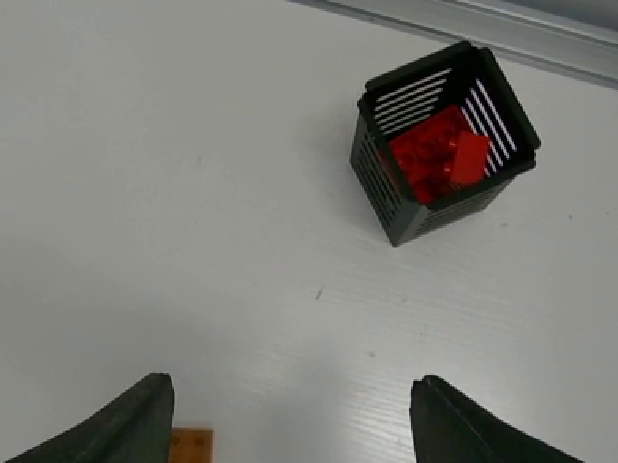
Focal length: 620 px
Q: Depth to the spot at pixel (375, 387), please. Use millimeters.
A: I'd say 429 millimeters.
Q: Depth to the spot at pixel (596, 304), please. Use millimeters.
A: I'd say 445 millimeters.
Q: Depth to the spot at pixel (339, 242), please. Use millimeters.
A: I'd say 456 millimeters.
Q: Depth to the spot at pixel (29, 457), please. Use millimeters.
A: I'd say 90 millimeters.
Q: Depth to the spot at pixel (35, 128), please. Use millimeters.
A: I'd say 477 millimeters.
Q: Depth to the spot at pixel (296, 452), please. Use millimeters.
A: I'd say 418 millimeters.
